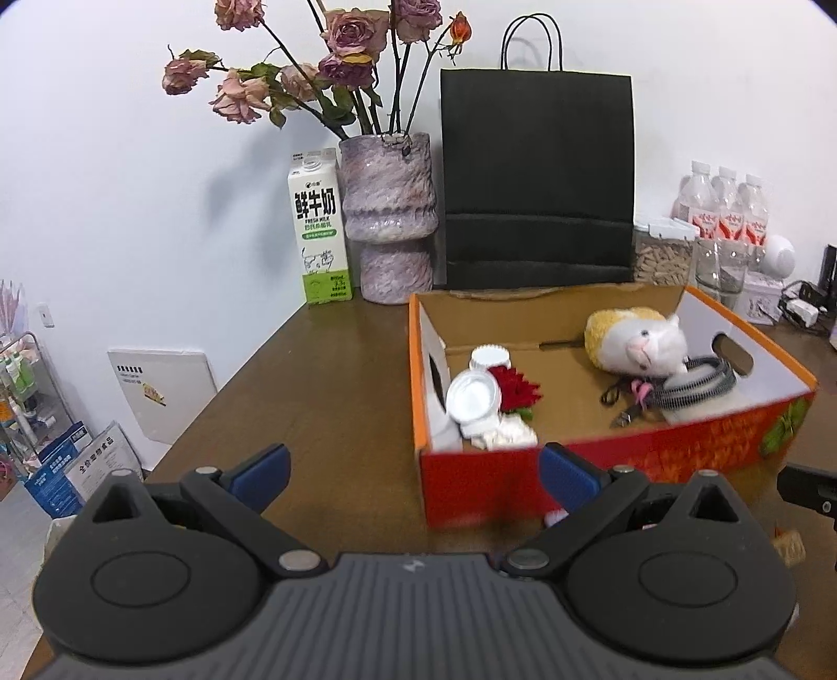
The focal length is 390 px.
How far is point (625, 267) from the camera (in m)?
0.46
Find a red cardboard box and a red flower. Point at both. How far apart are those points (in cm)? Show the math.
Red cardboard box: pixel (469, 485), depth ~ 19.6 cm
Red flower: pixel (518, 393), depth ~ 30.2 cm
Difference in the image plane ~ 6.5 cm
Depth difference = 30.2 - 19.6 = 10.6 cm
Distance = sqrt(difference in the image plane**2 + depth difference**2) = sqrt(6.5**2 + 10.6**2) = 12.4 cm
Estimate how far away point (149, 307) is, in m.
0.79
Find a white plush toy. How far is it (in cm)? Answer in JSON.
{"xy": [641, 343], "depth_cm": 27.1}
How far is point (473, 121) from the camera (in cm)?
42.7
